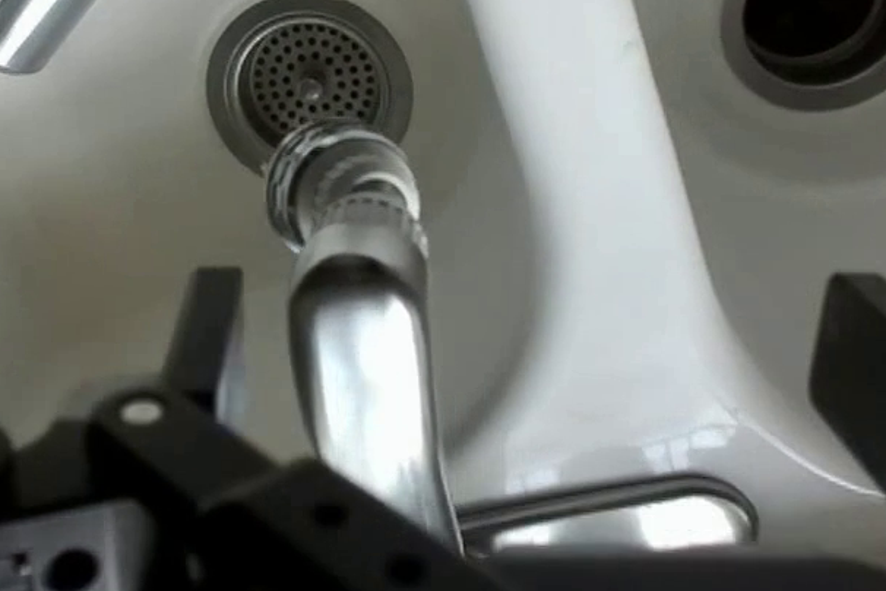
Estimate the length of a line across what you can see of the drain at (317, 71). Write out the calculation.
Actual size ≈ 11.2 cm
Edges: (208, 96), (402, 53)
Size in pixels = sqrt((402 - 208)^2 + (96 - 53)^2) = 199 px
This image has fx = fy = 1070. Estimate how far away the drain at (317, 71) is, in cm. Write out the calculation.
Depth = focal length * actual size / size in pixels = 1070 * 11.2 / 199 = 60.2 cm
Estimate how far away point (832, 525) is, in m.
0.422
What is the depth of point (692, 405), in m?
0.409
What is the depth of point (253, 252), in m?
0.634
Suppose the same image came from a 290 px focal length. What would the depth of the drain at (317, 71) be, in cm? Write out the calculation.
Depth = focal length * actual size / size in pixels = 290 * 11.2 / 199 = 16.3 cm
